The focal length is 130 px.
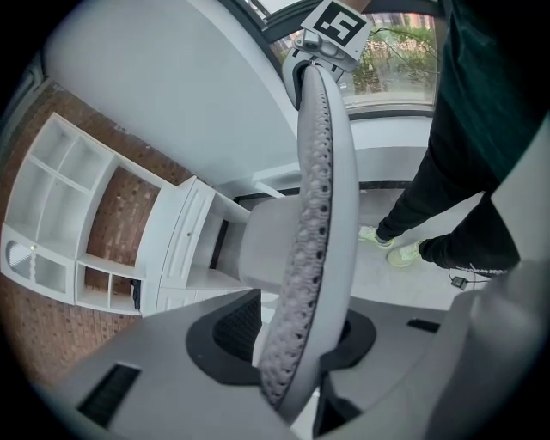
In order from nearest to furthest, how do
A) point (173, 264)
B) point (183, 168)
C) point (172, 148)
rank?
1. point (173, 264)
2. point (172, 148)
3. point (183, 168)

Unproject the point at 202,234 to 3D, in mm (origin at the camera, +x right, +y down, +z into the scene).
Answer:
(-799, 147, 1294)

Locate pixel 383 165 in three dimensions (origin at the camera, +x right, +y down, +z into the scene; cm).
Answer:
(65.2, -33.5, 61.6)

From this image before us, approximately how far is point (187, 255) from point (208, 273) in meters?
0.604

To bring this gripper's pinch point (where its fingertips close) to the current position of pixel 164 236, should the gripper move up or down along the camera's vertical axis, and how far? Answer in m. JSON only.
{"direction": "down", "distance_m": 0.037}

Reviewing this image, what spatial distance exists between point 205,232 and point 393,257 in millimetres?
1657

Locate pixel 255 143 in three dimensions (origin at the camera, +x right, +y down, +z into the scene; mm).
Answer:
(-123, -465, 713)

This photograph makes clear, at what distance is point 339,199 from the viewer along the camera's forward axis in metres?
0.064

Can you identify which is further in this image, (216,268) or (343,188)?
(216,268)

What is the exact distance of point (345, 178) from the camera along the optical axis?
0.219ft

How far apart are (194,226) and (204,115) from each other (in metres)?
0.625

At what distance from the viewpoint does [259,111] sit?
505 mm

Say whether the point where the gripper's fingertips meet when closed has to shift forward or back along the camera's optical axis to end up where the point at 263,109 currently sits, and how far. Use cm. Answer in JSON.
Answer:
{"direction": "forward", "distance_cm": 38.4}

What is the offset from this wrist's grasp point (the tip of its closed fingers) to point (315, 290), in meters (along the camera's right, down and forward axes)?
(0.011, -0.020, -0.054)

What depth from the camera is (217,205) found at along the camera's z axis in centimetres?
101.3

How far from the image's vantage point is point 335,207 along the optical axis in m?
0.064

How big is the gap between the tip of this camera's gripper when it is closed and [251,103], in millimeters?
703

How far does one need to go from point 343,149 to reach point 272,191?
1180 millimetres

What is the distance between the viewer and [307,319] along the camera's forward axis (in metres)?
0.052

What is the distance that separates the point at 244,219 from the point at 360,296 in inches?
44.99

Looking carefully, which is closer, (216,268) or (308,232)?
(308,232)

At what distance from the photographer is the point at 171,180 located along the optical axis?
101.9 centimetres

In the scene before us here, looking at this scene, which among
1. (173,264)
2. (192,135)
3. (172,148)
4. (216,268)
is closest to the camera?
(173,264)

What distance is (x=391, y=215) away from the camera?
52.0cm

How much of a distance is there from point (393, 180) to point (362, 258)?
1.890ft

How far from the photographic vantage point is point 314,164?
74 mm
